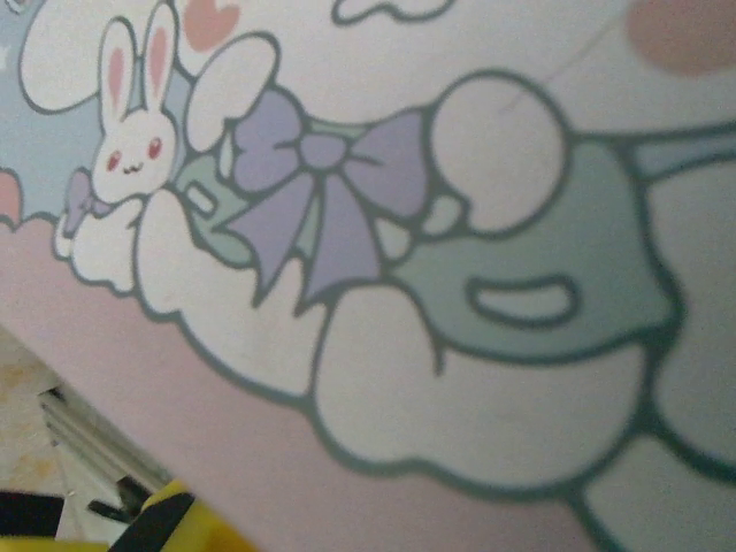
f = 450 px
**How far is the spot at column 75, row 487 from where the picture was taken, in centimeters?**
60.6 centimeters

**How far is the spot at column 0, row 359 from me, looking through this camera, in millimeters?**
536 millimeters

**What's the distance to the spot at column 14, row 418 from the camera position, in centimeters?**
55.8 centimeters

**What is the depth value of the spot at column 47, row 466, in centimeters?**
59.9 centimeters

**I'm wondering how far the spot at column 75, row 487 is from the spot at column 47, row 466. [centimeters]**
4.6 centimeters

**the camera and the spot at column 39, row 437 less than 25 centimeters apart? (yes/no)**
No

